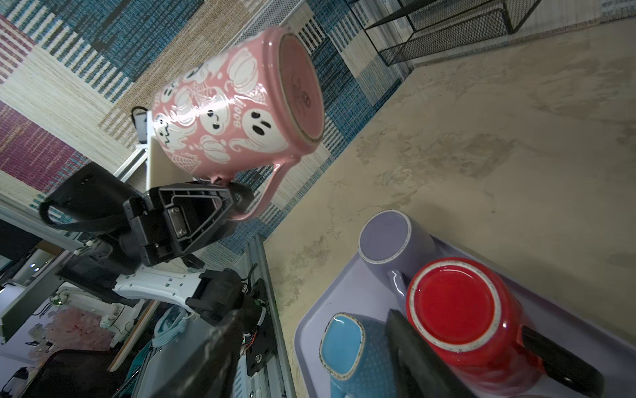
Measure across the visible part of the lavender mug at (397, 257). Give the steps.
True size ≈ 8.0 cm
Endpoints: (375, 275), (428, 234)
Size in pixels = √((428 − 375)² + (275 − 234)²) = 67 px
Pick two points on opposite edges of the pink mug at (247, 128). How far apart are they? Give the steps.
True size ≈ 12.6 cm
Endpoints: (181, 168), (319, 85)
Size in pixels = √((319 − 181)² + (168 − 85)²) = 161 px
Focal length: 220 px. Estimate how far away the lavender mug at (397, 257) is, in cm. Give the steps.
Distance = focal length × true size ÷ size in pixels = 220 × 8.0 ÷ 67 = 26.3 cm
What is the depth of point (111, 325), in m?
1.04
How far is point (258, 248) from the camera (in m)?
0.70
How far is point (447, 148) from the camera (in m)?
0.41
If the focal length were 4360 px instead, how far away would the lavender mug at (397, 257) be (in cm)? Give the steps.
Distance = focal length × true size ÷ size in pixels = 4360 × 8.0 ÷ 67 = 520.6 cm
